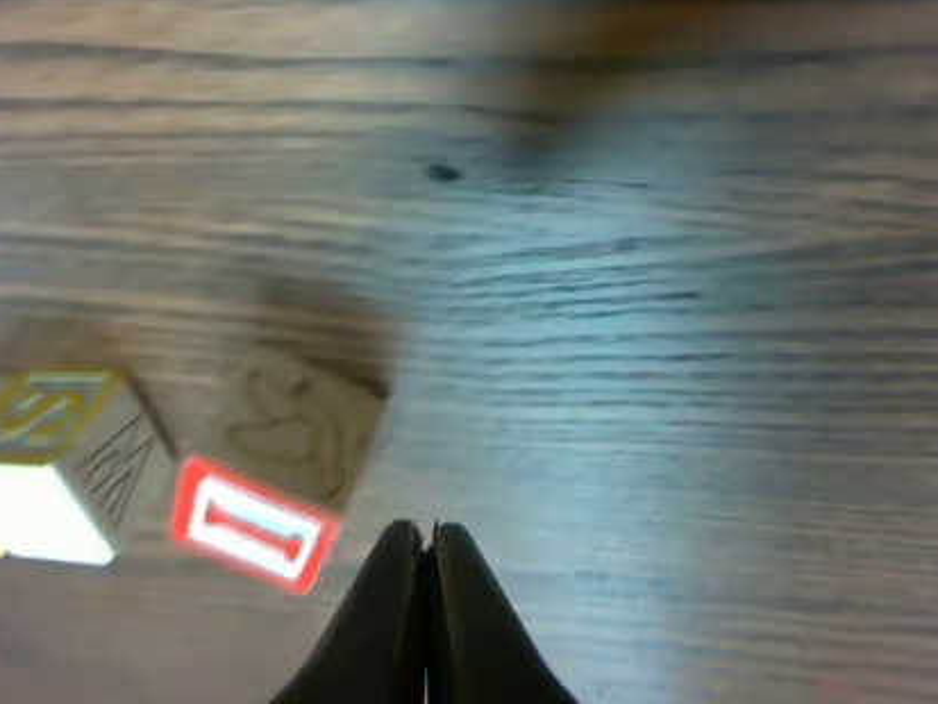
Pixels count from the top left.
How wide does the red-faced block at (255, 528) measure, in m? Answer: 0.028
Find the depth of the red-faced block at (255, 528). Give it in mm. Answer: 131
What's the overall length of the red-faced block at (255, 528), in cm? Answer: 4.0
